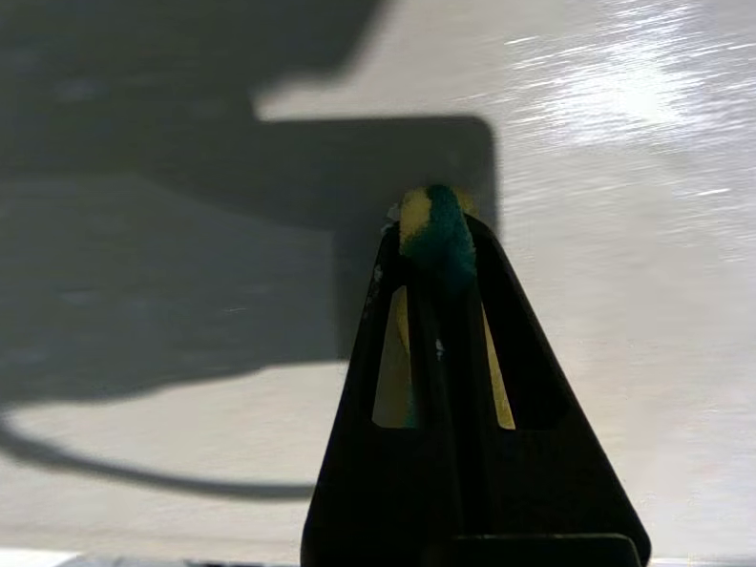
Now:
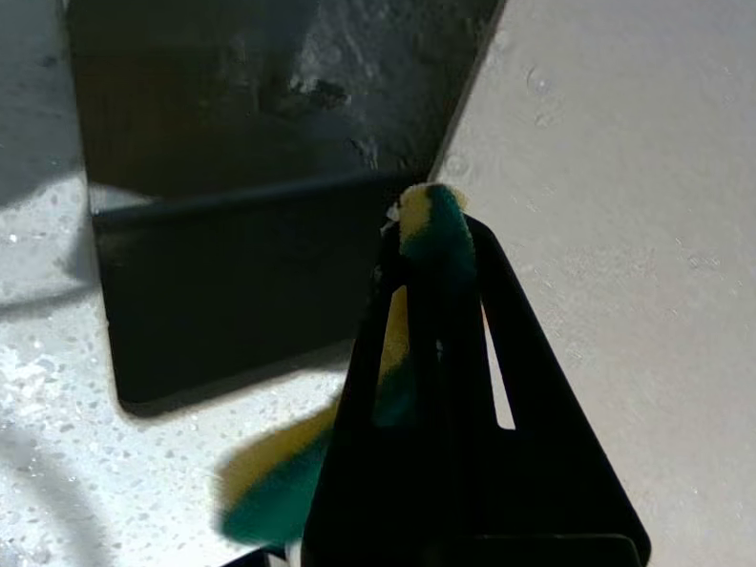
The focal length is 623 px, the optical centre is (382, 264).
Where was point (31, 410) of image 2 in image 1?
out of view
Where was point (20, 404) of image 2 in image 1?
out of view
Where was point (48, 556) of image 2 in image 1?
out of view
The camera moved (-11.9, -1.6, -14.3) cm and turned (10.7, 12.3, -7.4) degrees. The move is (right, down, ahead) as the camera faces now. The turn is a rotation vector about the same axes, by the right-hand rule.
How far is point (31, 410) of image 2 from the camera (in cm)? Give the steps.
Same point in image 1: out of view, so can't triangulate
Depth by eye ≈ 23.1 cm
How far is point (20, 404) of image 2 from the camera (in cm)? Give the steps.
Same point in image 1: out of view, so can't triangulate
Depth by eye ≈ 22.8 cm
